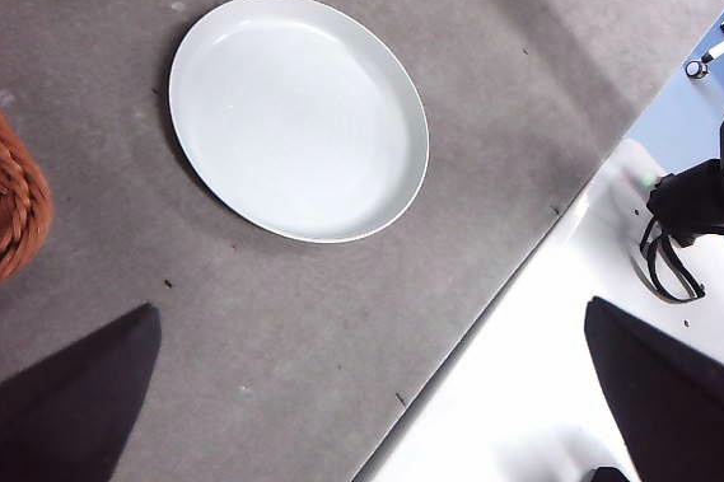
**Question:** Moving the wicker basket located at column 4, row 201 so it sits at the plate located at column 298, row 113: farther from the camera, or closer to the camera?
**Answer:** Farther.

**Question:** are your jaws left of the wicker basket located at column 4, row 201? (Y/N)
**Answer:** N.

**Question:** Imagine someone sliding the wicker basket located at column 4, row 201 over to the plate located at column 298, row 113. Right or left, in the image?
**Answer:** Right.

**Question:** Which direction in the image, down or up, should the wicker basket located at column 4, row 201 be moved toward the plate located at column 298, row 113?
**Answer:** Up.

